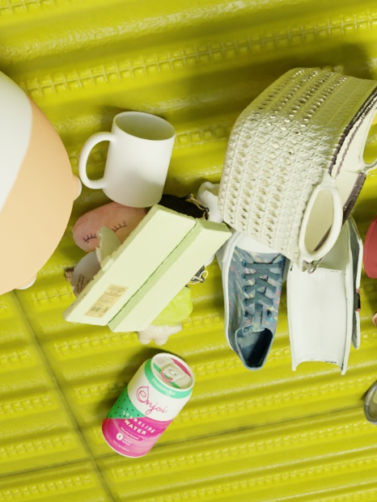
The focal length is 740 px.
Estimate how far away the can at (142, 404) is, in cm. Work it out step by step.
Edges: (183, 359), (116, 452)
True size ~ 17.6 cm
Apparent size = sqrt((183 - 116)**2 + (452 - 359)**2) = 115 px
Distance from the camera = focal length * true size / apparent size = 740 * 17.6 / 115 = 113.3 cm
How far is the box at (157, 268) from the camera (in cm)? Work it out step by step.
Edges: (64, 319), (230, 232)
True size ~ 22.3 cm
Apparent size = sqrt((230 - 64)**2 + (319 - 232)**2) = 187 px
Distance from the camera = focal length * true size / apparent size = 740 * 22.3 / 187 = 88.2 cm
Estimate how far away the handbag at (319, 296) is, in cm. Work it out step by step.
Edges: (346, 221), (344, 374)
True size ~ 20.9 cm
Apparent size = sqrt((346 - 344)**2 + (374 - 221)**2) = 153 px
Distance from the camera = focal length * true size / apparent size = 740 * 20.9 / 153 = 101.1 cm
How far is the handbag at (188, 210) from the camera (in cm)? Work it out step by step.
Edges: (169, 194), (203, 281)
True size ~ 12.1 cm
Apparent size = sqrt((203 - 169)**2 + (281 - 194)**2) = 93 px
Distance from the camera = focal length * true size / apparent size = 740 * 12.1 / 93 = 96.3 cm
